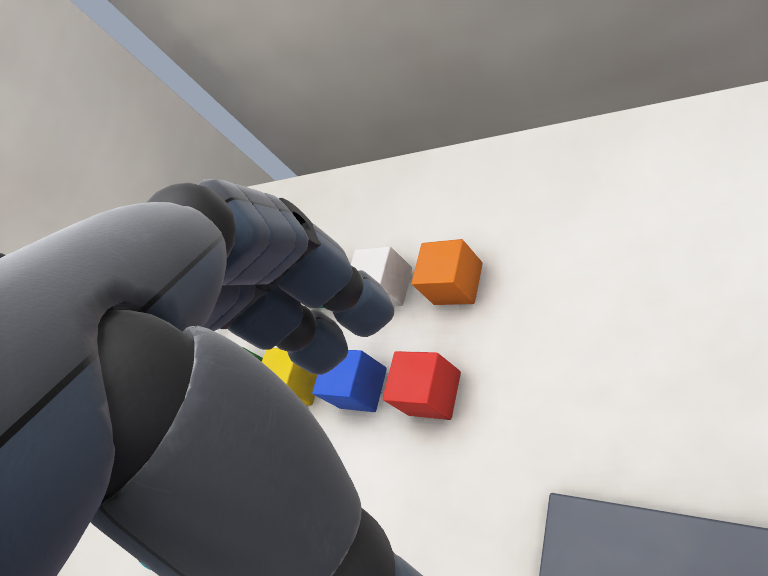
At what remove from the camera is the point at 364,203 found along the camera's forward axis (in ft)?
2.321

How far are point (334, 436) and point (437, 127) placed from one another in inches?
26.99

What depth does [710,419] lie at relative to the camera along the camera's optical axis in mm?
403

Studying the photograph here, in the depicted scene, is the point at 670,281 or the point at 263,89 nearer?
the point at 670,281

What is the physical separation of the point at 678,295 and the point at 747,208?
0.085 metres

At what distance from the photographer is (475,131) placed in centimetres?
106.7

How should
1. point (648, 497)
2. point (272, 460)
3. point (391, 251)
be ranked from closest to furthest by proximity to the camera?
1. point (272, 460)
2. point (648, 497)
3. point (391, 251)

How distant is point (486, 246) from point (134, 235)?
1.676 feet

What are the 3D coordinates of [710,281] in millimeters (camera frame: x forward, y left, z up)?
(446, -244, 5)

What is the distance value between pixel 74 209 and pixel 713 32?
0.917m

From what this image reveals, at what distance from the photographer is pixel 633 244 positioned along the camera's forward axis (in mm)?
494

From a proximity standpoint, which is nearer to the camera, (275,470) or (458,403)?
(275,470)

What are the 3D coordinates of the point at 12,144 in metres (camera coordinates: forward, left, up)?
(0.813, 0.505, 0.195)

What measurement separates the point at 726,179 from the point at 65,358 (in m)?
0.524

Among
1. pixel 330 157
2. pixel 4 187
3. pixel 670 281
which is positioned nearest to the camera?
pixel 670 281

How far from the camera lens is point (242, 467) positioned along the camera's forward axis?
7.0cm

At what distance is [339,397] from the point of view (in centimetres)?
53.4

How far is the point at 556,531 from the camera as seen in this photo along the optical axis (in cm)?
40.6

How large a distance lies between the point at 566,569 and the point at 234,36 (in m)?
0.934

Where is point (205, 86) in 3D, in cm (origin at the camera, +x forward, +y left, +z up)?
(113.8, 34.0, 38.4)

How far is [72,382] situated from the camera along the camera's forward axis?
2.34 inches

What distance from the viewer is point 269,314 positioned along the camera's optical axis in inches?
6.40

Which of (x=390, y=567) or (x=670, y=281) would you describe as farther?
(x=670, y=281)
